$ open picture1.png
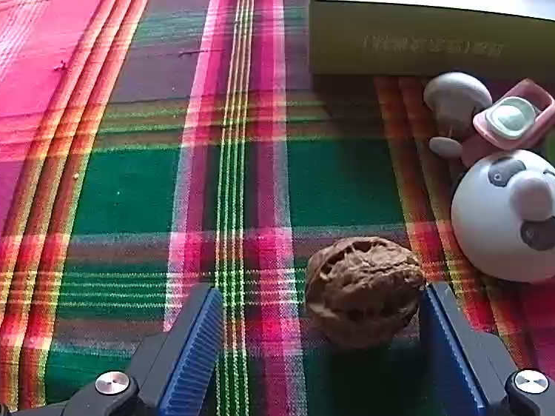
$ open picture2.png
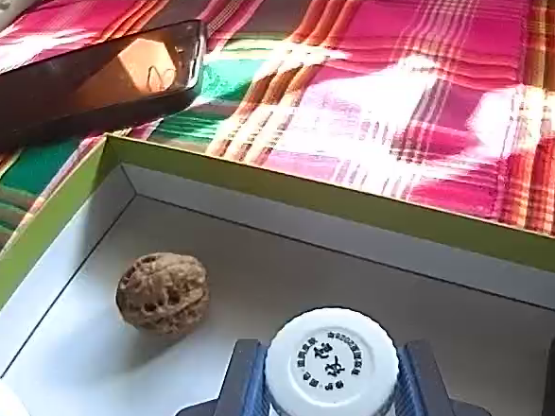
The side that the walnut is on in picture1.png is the right.
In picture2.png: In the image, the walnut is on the left.
